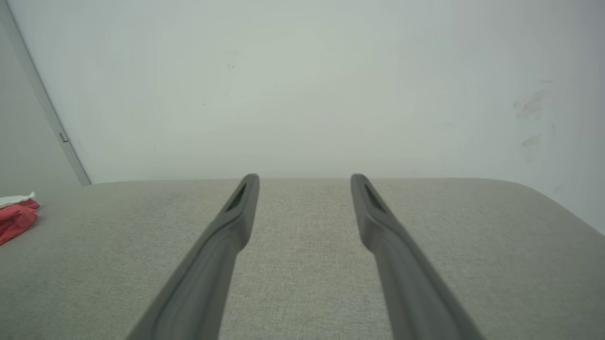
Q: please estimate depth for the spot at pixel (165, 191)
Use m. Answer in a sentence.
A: The spot at pixel (165, 191) lies at roughly 0.500 meters from the camera.
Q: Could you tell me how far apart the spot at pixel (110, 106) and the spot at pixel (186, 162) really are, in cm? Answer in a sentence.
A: The spot at pixel (110, 106) and the spot at pixel (186, 162) are 28.9 centimeters apart.
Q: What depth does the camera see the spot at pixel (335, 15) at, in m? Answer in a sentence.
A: In camera coordinates, the spot at pixel (335, 15) has a depth of 0.513 meters.
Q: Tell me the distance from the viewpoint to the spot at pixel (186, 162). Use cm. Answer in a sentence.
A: In camera coordinates, the spot at pixel (186, 162) has a depth of 73.7 centimeters.
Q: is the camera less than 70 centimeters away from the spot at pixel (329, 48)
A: yes
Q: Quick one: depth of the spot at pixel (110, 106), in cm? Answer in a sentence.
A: In camera coordinates, the spot at pixel (110, 106) has a depth of 70.0 centimeters.
